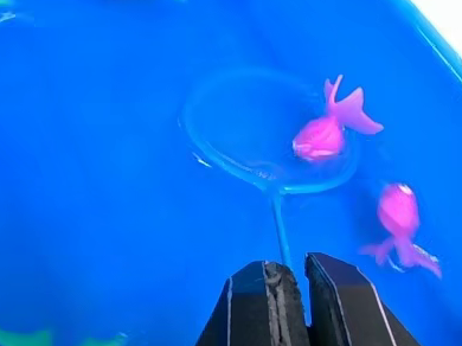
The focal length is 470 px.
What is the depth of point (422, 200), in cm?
17.3
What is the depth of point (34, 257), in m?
0.14
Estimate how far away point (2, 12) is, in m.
0.18
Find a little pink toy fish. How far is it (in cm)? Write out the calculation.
Position in the image: (318, 141)
Edges: (295, 137), (363, 99)
Span in pixels = √((363 - 295)² + (137 - 99)²) = 78 px
True span ≈ 3.2 cm
Depth = focal length × true span / span in pixels = 470 × 3.2 / 78 = 19.3 cm
